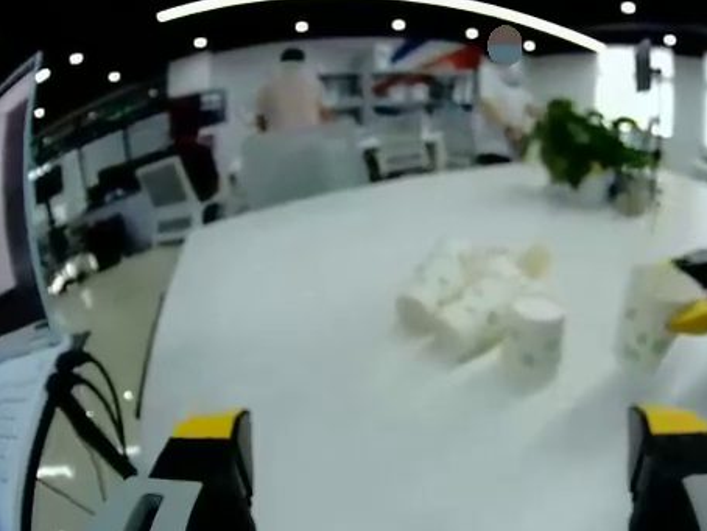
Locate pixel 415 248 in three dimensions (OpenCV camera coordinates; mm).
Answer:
(118, -33, 631)

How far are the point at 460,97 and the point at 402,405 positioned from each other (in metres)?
6.013

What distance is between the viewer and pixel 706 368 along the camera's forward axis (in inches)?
8.00

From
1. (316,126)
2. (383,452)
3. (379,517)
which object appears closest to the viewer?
(379,517)

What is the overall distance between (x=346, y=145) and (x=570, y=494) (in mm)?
1215

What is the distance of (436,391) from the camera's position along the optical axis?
305 mm

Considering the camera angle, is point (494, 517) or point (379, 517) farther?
point (379, 517)

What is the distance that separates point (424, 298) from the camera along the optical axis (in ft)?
1.235

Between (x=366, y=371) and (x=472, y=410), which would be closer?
(x=472, y=410)

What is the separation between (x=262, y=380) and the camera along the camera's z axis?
36.0 centimetres

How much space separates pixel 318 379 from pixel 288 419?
62 mm

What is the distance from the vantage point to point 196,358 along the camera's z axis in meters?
0.411

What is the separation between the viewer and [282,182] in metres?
1.156

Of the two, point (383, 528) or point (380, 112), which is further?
point (380, 112)

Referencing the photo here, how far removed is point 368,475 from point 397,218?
2.128 ft

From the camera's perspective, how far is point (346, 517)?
201 millimetres

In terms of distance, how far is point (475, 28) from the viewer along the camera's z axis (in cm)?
496.6

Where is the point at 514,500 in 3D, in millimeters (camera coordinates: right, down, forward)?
(109, 179, 182)

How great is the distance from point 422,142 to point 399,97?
2690 millimetres

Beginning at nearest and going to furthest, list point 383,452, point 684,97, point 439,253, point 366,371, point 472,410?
point 383,452 < point 472,410 < point 366,371 < point 439,253 < point 684,97

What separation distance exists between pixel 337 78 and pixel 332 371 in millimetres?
5389

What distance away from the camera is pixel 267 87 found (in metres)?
2.246

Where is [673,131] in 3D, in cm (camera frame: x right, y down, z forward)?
(470.0, -218.5, 296.7)
